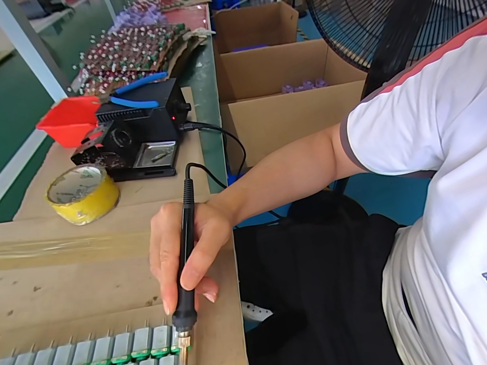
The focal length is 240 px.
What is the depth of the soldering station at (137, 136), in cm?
44.7
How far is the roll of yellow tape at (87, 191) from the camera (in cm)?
37.1
